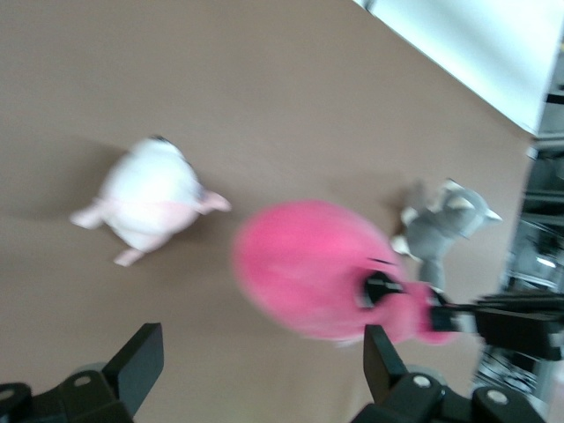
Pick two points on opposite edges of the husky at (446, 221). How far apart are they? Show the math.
True size: about 19.4 cm
Opposite edges: (415, 258), (472, 191)
Size in pixels = sqrt((472 - 415)^2 + (258 - 191)^2) = 88 px
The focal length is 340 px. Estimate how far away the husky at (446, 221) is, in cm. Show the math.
Depth = focal length * true size / size in pixels = 340 * 19.4 / 88 = 75.0 cm
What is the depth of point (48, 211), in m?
0.457
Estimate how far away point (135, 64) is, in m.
0.487
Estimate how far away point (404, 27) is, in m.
0.744
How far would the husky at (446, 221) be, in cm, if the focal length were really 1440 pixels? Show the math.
Depth = focal length * true size / size in pixels = 1440 * 19.4 / 88 = 317.5 cm
